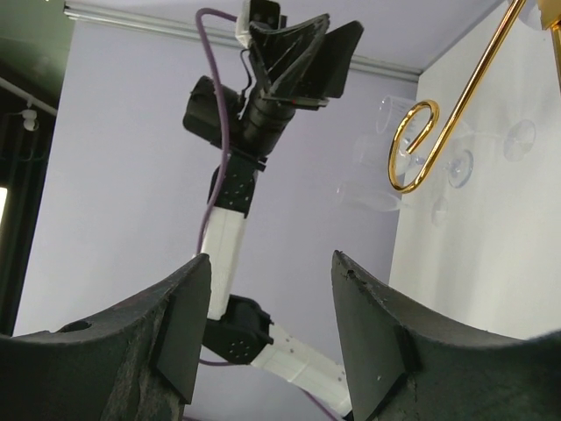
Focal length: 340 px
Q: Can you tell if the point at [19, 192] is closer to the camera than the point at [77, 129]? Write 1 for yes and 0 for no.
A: 0
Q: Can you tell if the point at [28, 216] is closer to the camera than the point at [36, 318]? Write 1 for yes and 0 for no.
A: 0
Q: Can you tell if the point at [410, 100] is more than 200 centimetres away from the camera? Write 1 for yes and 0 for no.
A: 0
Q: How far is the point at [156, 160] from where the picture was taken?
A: 90.4 centimetres
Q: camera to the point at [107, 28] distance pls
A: 90.4 centimetres
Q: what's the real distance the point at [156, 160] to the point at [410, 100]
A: 69.0 centimetres
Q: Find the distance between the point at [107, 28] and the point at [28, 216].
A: 211.2 centimetres
